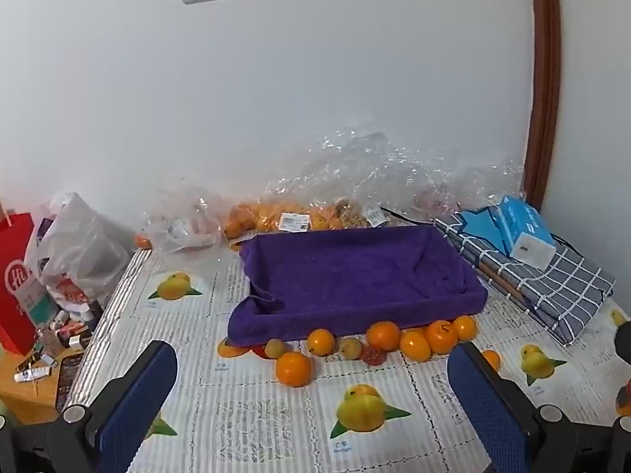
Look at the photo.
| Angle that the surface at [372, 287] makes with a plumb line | 88° |
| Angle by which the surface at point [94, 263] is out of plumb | 5° |
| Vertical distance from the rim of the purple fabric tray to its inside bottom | 3.3 centimetres |
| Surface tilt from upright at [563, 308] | 79° |
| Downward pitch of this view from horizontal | 30° |
